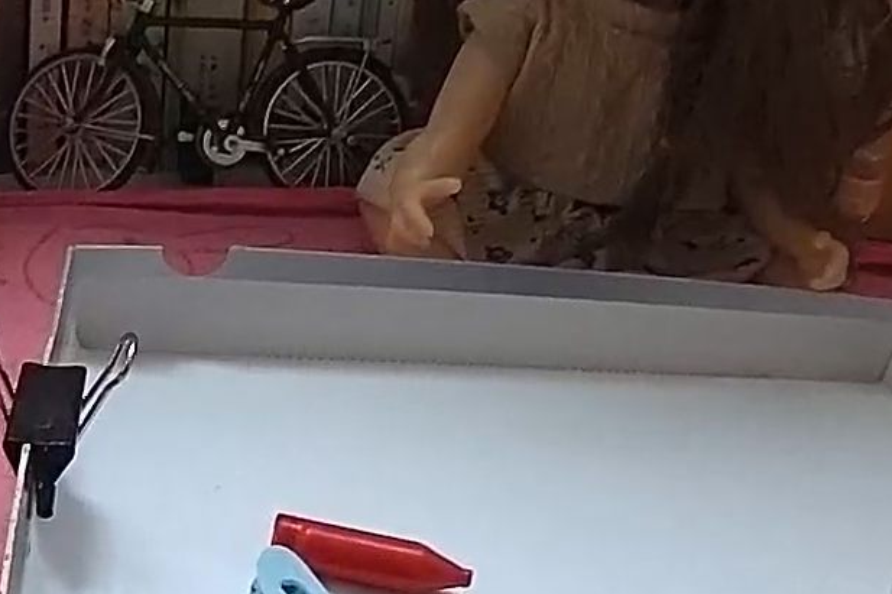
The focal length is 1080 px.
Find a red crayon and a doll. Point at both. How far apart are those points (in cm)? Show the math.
Red crayon: at (369, 552), depth ≈ 24.1 cm
Doll: at (633, 25), depth ≈ 36.7 cm
Difference in the image plane ≈ 20.0 cm
Depth difference = 36.7 − 24.1 = 12.6 cm
Straight-line distance = √(difference in the image plane² + depth difference²) = √(20.0² + 12.6²) = 23.6 cm
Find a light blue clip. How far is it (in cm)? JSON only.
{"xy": [294, 591], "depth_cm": 22.1}
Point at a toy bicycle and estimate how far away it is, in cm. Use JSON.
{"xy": [207, 97], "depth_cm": 44.9}
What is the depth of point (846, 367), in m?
0.367
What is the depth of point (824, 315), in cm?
35.7
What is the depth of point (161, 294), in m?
0.320
